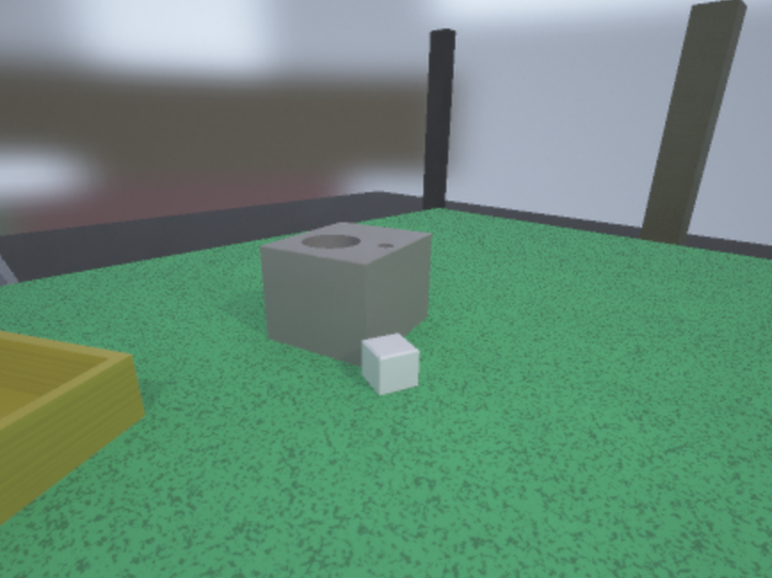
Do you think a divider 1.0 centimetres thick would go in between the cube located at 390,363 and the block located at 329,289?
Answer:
no
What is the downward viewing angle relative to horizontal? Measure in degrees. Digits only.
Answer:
20
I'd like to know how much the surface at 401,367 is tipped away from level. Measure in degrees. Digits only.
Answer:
90
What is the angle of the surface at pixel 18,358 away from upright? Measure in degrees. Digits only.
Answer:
0
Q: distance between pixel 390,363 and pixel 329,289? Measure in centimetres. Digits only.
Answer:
5.7
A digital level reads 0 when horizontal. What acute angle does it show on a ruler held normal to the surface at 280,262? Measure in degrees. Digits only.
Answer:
0
